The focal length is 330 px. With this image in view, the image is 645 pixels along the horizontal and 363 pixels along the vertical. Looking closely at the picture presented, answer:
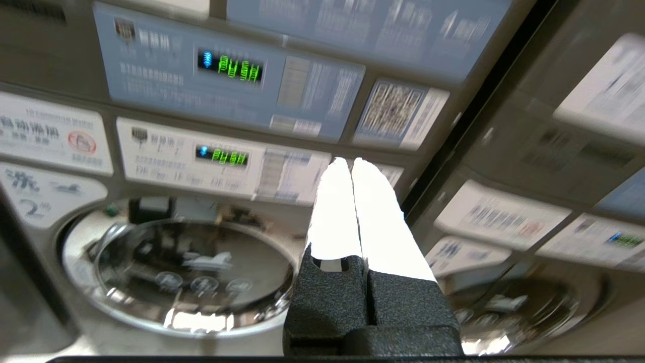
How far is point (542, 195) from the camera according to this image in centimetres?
51.8

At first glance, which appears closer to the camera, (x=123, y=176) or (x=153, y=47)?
(x=153, y=47)

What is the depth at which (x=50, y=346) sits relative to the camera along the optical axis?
971 millimetres

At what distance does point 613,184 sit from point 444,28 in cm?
37.9

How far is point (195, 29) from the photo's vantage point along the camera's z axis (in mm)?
337

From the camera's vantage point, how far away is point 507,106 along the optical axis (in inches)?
17.43

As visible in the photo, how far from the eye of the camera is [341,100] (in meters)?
0.41

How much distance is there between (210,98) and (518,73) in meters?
0.39

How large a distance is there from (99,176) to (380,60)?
16.75 inches

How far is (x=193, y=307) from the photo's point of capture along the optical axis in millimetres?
806

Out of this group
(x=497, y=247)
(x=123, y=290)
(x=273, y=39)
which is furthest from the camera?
(x=123, y=290)

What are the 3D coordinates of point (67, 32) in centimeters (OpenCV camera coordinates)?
(-26.0, -15.2, 33.6)

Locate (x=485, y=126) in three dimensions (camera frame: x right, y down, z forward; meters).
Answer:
(0.235, -0.079, 0.473)

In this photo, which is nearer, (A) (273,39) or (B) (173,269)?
(A) (273,39)

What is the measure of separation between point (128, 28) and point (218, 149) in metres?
0.17

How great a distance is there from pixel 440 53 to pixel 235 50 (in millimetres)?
230

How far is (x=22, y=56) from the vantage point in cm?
35.3

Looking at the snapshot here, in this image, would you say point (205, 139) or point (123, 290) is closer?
point (205, 139)

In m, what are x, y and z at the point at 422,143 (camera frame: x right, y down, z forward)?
(0.143, -0.055, 0.474)

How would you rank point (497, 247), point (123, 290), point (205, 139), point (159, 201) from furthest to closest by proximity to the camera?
point (123, 290), point (497, 247), point (159, 201), point (205, 139)

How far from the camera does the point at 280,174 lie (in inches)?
19.24

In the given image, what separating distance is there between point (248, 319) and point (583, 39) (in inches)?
34.04

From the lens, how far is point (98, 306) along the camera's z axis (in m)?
0.75
